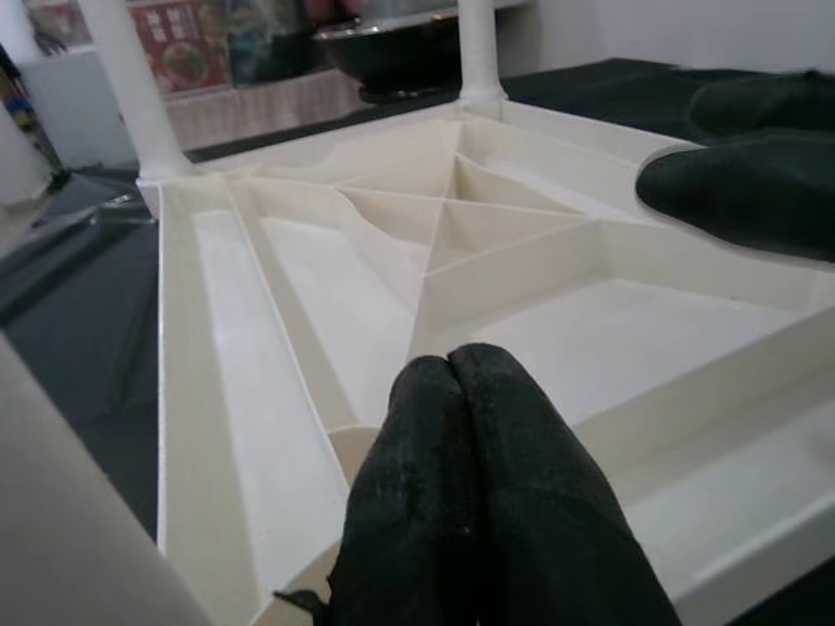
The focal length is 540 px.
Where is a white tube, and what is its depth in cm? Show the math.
Pixel: (120, 71)
Endpoints: (115, 93), (153, 80)
Size in pixels = √((153 − 115)² + (93 − 80)²) = 40 px
Real size ≈ 3.3 cm
Distance from the camera = focal length × real size ÷ size in pixels = 540 × 3.3 ÷ 40 = 44.5 cm
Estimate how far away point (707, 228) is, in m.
0.128
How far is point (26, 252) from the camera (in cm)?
47.1
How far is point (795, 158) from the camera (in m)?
0.107
